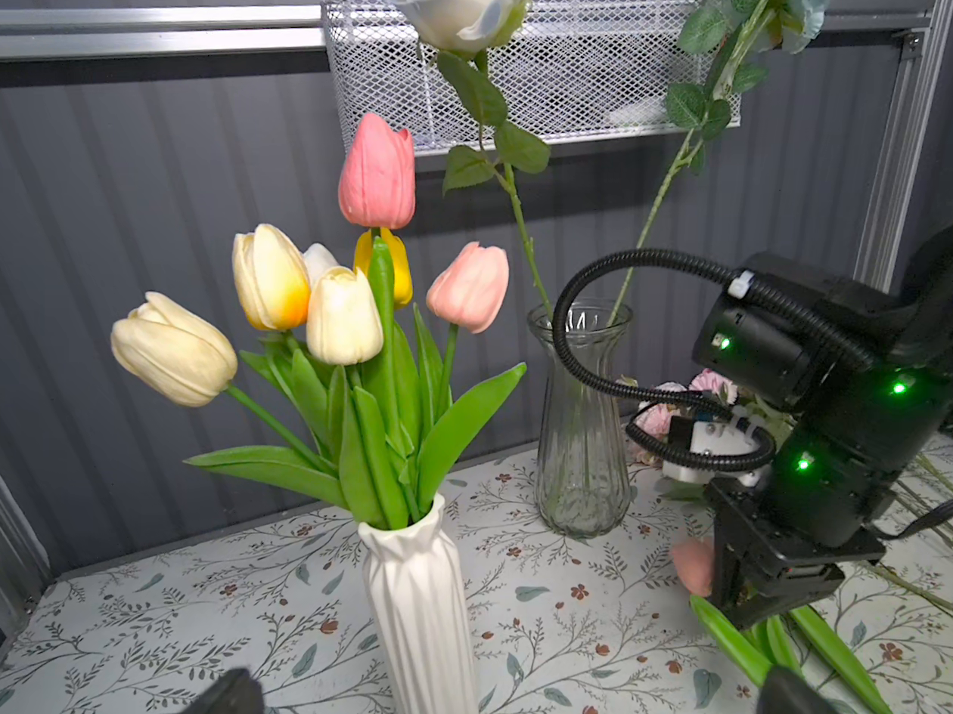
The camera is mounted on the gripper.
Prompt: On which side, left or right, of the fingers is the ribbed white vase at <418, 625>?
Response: Left, I think.

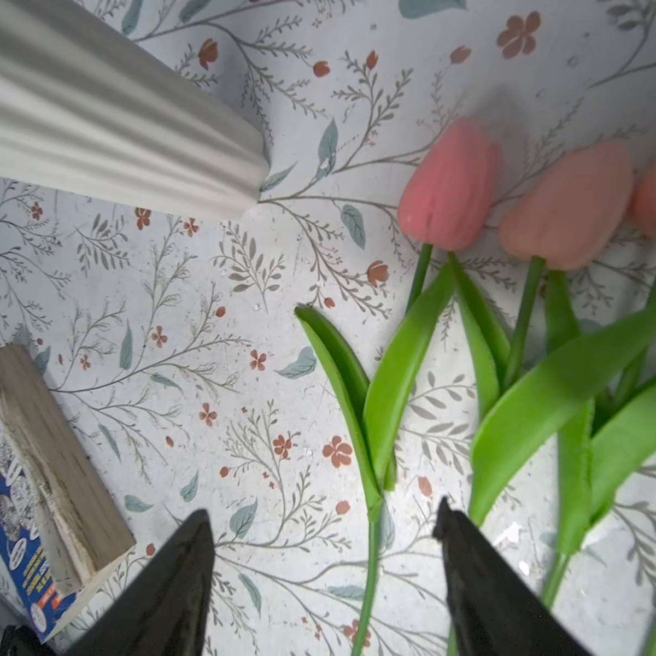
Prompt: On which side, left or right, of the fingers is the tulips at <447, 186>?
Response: Right, I think.

